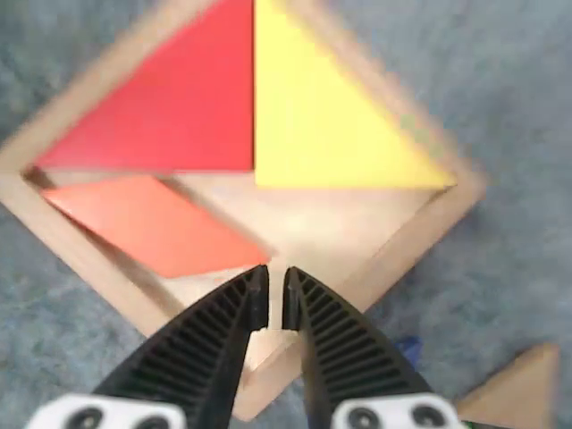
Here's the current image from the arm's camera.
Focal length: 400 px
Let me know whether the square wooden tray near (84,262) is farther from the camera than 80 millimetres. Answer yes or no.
yes
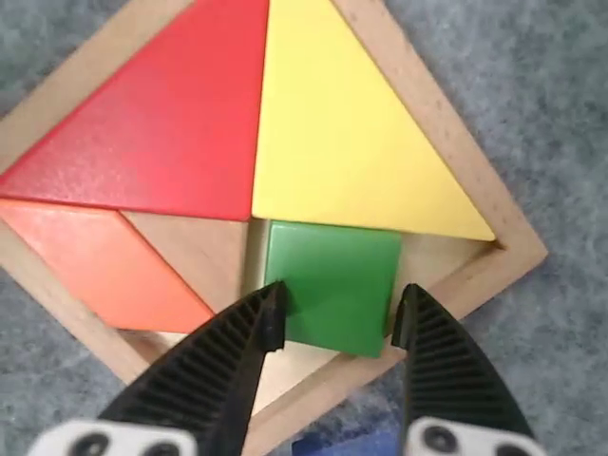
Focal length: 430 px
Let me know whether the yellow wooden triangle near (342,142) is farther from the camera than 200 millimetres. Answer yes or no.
no
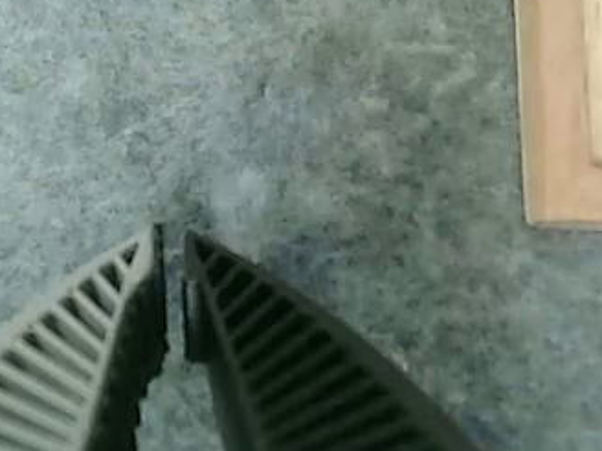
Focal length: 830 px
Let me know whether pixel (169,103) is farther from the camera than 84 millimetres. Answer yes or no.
yes
